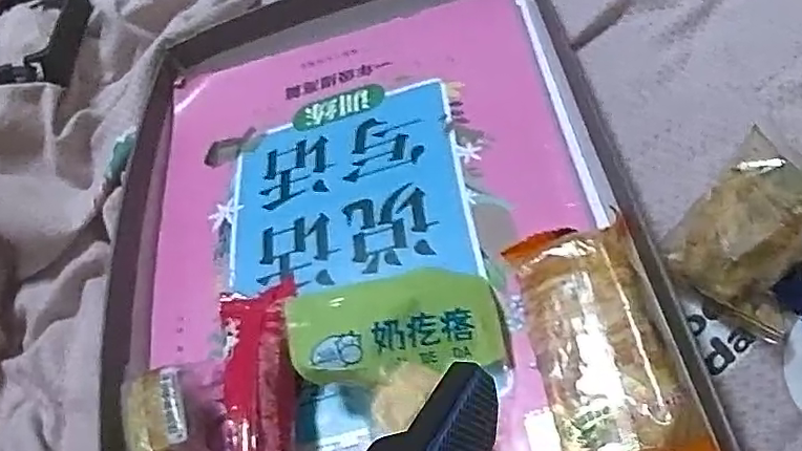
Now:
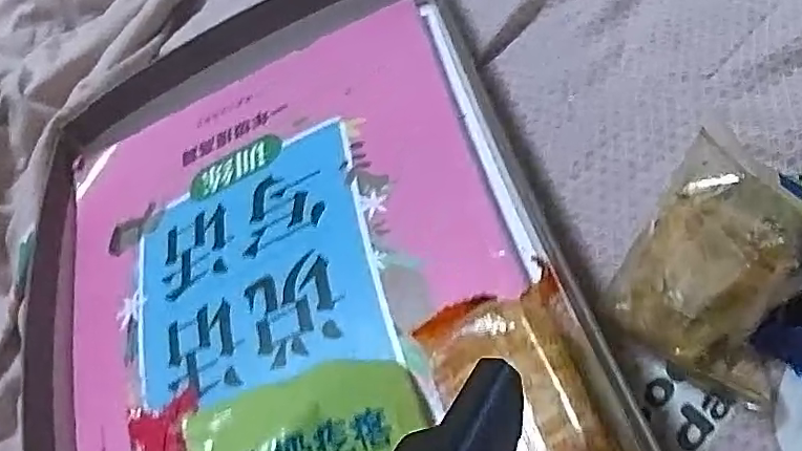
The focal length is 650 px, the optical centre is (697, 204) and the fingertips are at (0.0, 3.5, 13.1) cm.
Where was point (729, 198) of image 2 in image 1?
[772, 177]
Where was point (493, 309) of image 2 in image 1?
[576, 238]
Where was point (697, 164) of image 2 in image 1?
[749, 149]
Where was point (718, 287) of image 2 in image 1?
[757, 240]
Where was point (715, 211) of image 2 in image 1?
[760, 185]
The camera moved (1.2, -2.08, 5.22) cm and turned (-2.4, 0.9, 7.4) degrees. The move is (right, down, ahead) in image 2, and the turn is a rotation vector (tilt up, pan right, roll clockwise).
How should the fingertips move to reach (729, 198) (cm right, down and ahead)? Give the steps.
Match in image 1: (772, 177)
Lens distortion: small
Corrected for the turn = (772, 177) rotated by (2.4, -0.9, -7.4) degrees = (756, 141)
Shift in y = 141 - 198 = -57 px
Pixels from centre = 141 - 204 = -63 px
Depth = (focal length * move down - pixels from centre * move ahead) / shift = (650 * (-2.08) - (-63) * 5.22) / (-57) = (-1352 - (-328.86)) / (-57) = -1023.14 / (-57) = 17.9 cm
Right of the camera = (x - centre x) * depth / focal length = (729 - 697) * 17.9 / 650 = 0.9 cm
Down from the camera = (y - centre y) * depth / focal length = (198 - 204) * 17.9 / 650 = -0.2 cm
Offset = (right, down, depth) - fingertips = (0.9, -0.2, 17.9) - (0.0, 3.5, 13.1) = (0.9, -3.7, 4.8) cm
Between the fingers? no
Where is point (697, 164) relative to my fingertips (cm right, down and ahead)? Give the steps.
Match in image 1: (749, 149)
Lens distortion: small
Corrected for the turn = (749, 149) rotated by (2.4, -0.9, -7.4) degrees = (730, 116)
Shift in y = 116 - 164 = -48 px
Pixels from centre = 116 - 204 = -88 px
Depth = (focal length * move down - pixels from centre * move ahead) / shift = (650 * (-2.08) - (-88) * 5.22) / (-48) = (-1352 - (-459.36)) / (-48) = -892.64 / (-48) = 18.6 cm
Right of the camera = (x - centre x) * depth / focal length = (697 - 697) * 18.6 / 650 = 0.0 cm
Down from the camera = (y - centre y) * depth / focal length = (164 - 204) * 18.6 / 650 = -1.1 cm
Offset = (right, down, depth) - fingertips = (0.0, -1.1, 18.6) - (0.0, 3.5, 13.1) = (0.0, -4.6, 5.5) cm
Between the fingers? no
